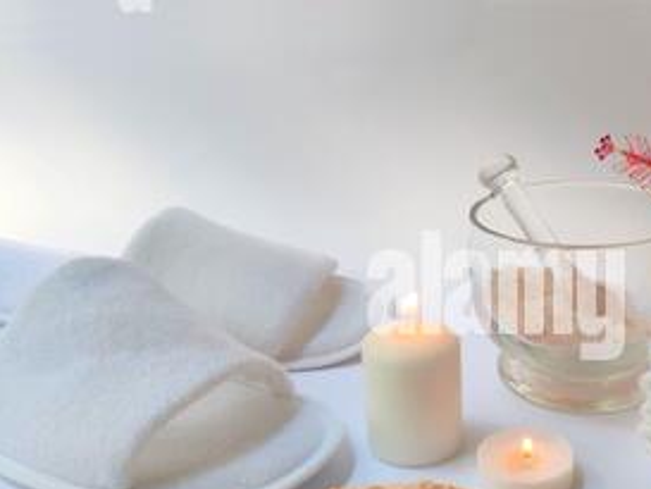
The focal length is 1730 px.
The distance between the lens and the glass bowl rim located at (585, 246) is 28.4in.
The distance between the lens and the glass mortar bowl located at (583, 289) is 29.7in.
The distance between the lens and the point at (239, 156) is 39.0in.
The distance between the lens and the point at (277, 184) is 38.8in.
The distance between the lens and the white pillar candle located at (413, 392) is 28.0in.
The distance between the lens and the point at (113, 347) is 27.7in.
